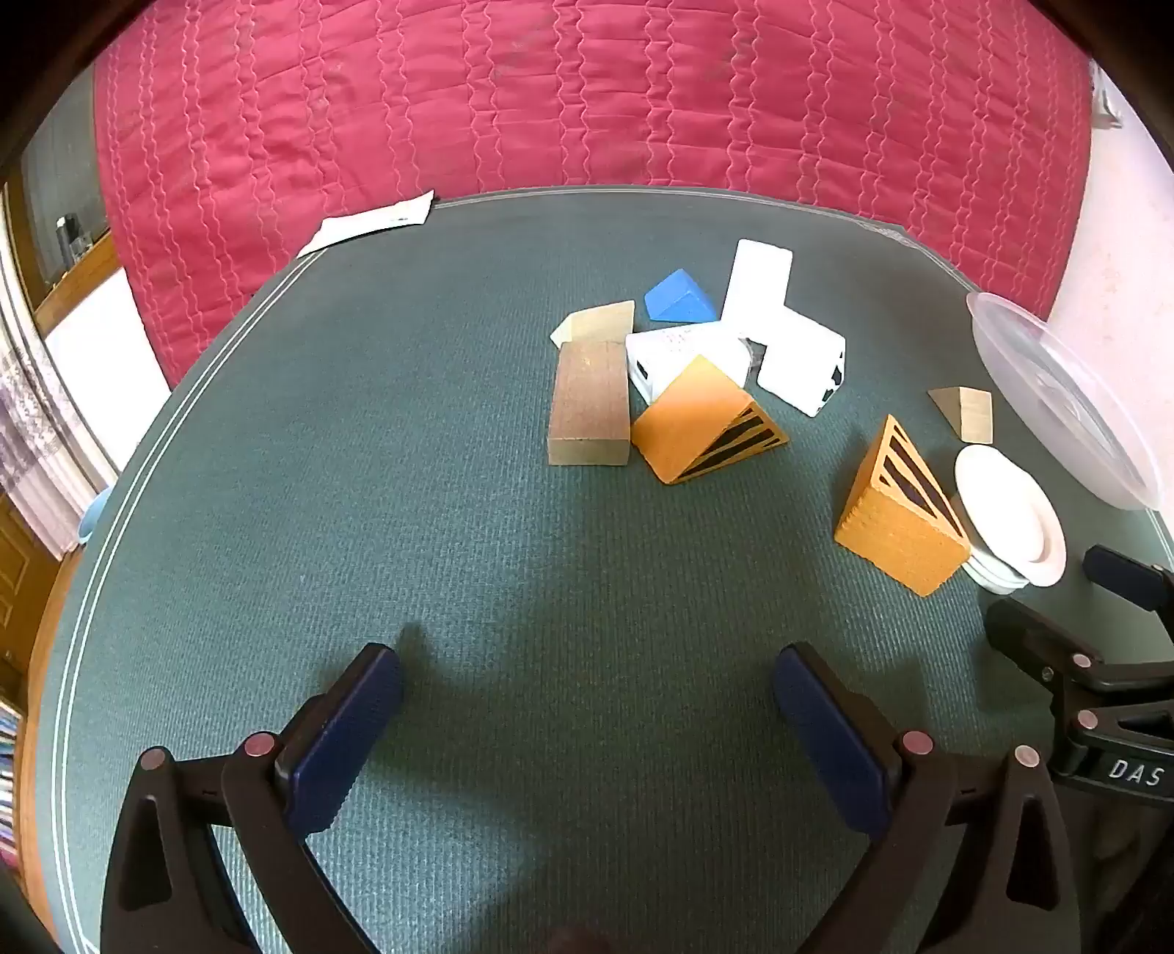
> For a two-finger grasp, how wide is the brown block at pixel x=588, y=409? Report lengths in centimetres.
Probably around 2.6 centimetres.
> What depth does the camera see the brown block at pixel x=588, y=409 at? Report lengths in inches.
Maybe 5.9 inches.
